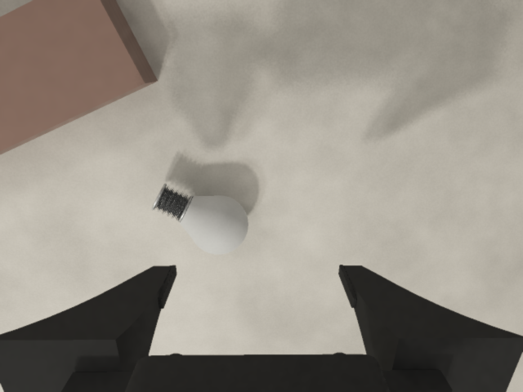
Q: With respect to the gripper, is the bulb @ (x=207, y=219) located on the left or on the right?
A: Left
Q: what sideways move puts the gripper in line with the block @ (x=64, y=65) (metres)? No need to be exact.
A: 0.07 metres left
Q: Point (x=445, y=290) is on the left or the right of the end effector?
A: Right
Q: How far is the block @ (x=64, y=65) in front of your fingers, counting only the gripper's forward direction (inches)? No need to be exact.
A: 1 inch
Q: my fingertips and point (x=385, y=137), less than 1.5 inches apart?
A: No
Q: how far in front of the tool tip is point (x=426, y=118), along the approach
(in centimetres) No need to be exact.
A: 6 centimetres
